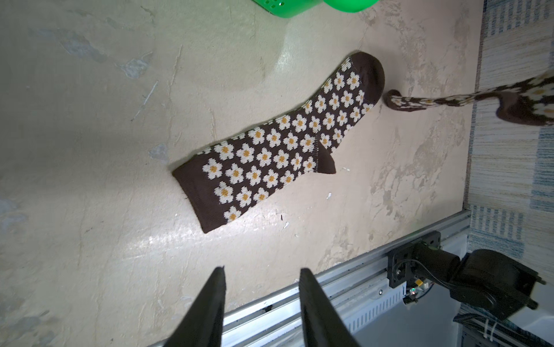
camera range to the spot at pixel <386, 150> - 34 centimeters
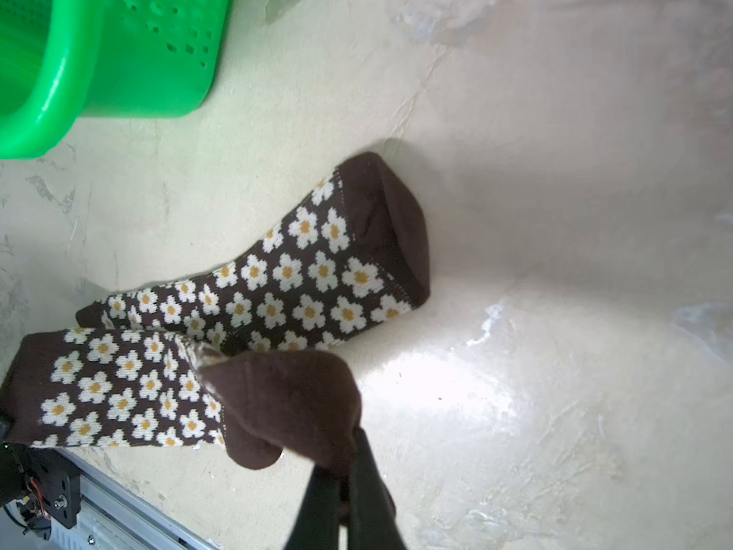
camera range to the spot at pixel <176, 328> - 23 centimeters
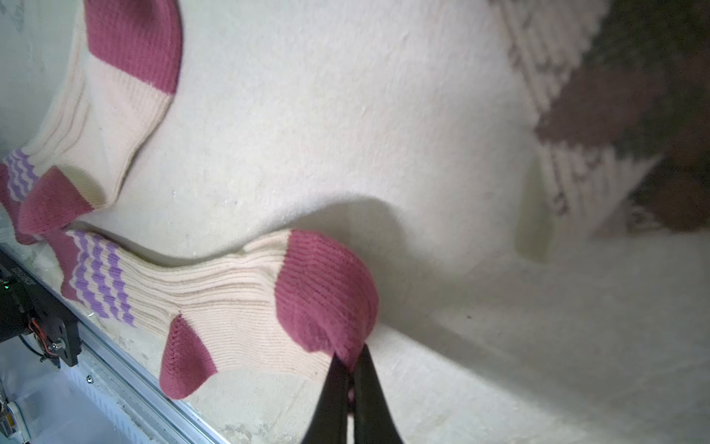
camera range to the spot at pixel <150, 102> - 13 centimeters
